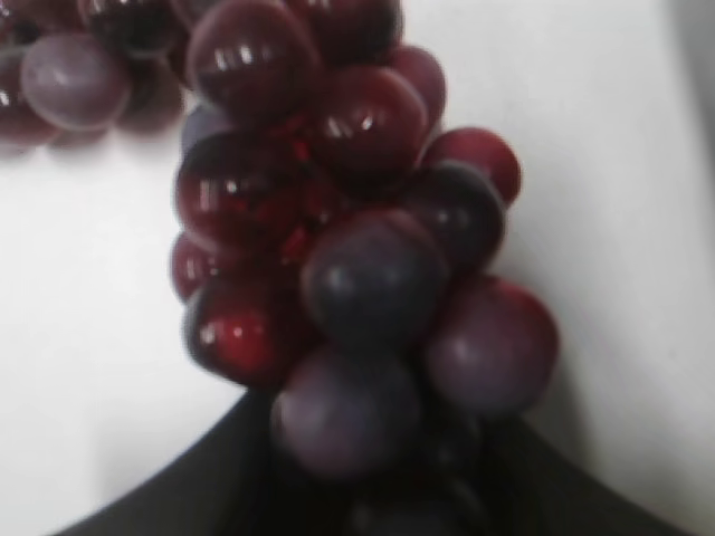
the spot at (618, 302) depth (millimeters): 142
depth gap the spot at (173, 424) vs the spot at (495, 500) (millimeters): 66
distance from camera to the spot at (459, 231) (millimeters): 90
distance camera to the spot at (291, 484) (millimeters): 87
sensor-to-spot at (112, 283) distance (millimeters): 146
